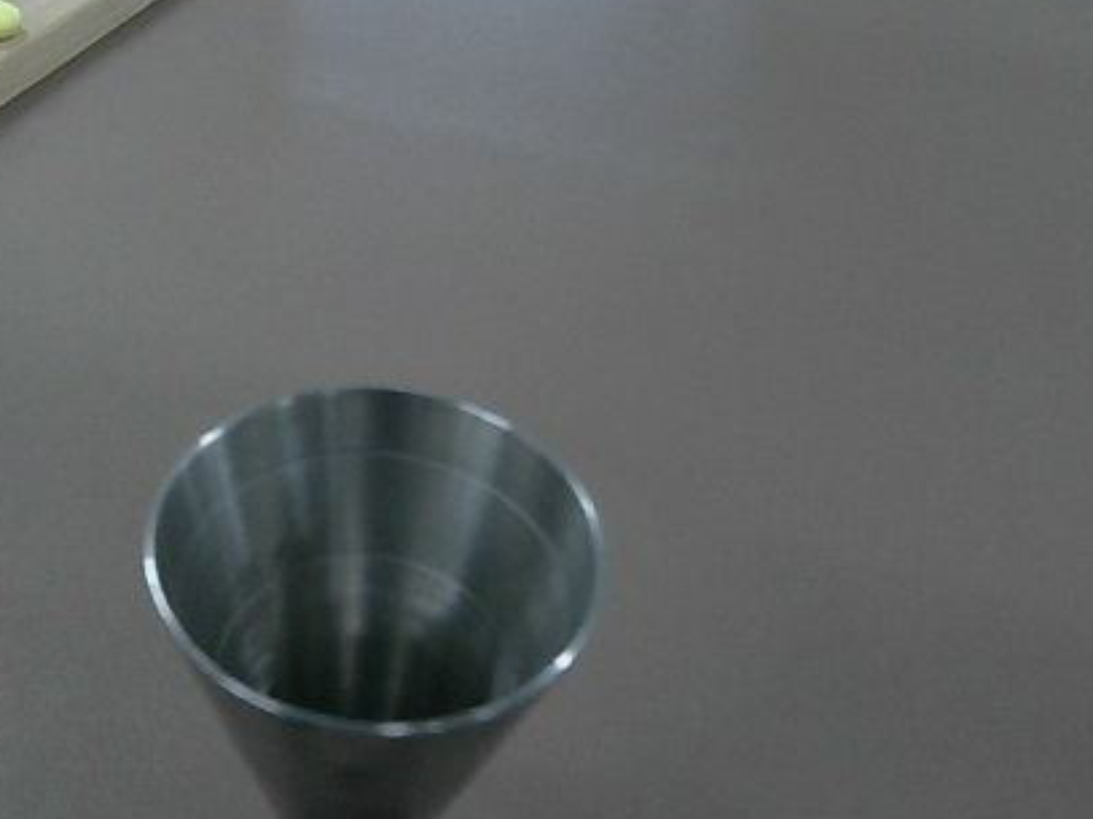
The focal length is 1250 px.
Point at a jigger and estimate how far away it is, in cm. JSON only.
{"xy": [374, 559], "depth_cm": 15.3}
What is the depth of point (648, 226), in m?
0.393
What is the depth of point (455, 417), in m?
0.146
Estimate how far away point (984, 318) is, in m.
0.366
